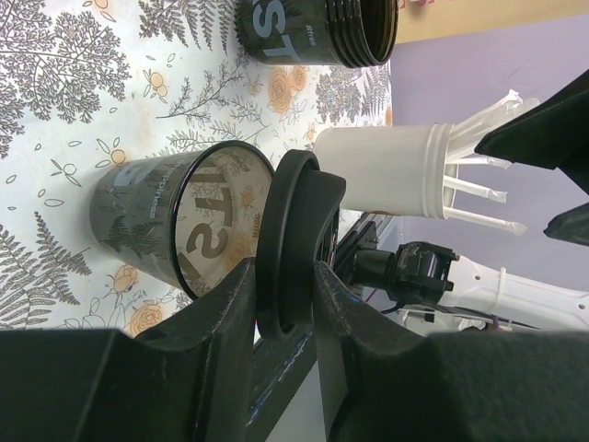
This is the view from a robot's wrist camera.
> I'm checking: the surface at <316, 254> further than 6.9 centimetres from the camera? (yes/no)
yes
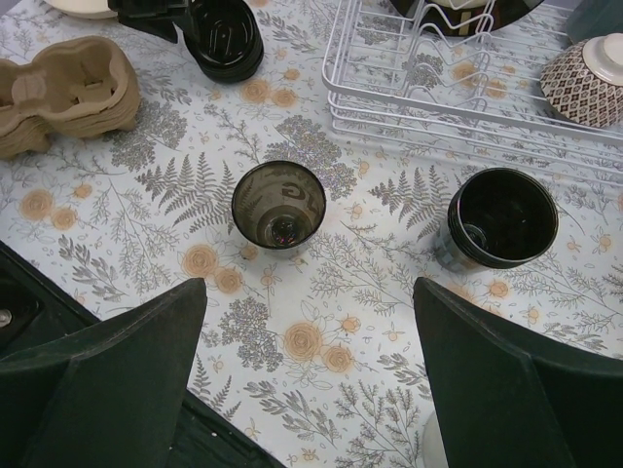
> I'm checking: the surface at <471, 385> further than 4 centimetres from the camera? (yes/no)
yes
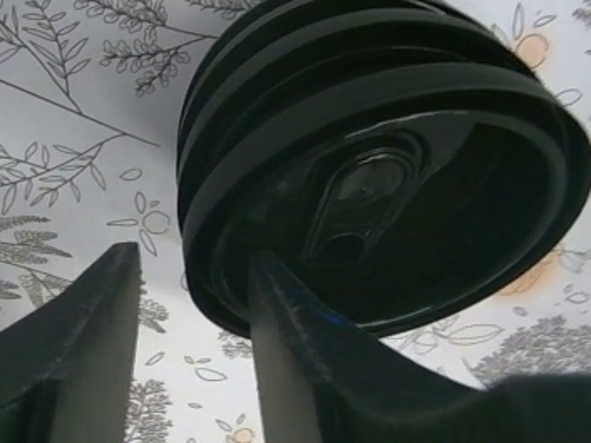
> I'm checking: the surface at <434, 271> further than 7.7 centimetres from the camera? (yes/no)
yes
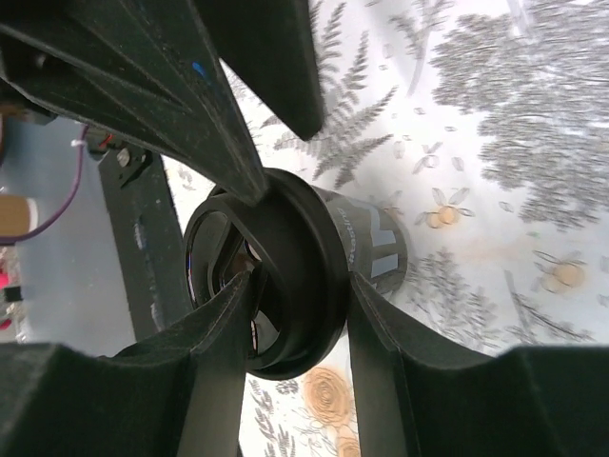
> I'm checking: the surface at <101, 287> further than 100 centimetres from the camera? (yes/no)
no
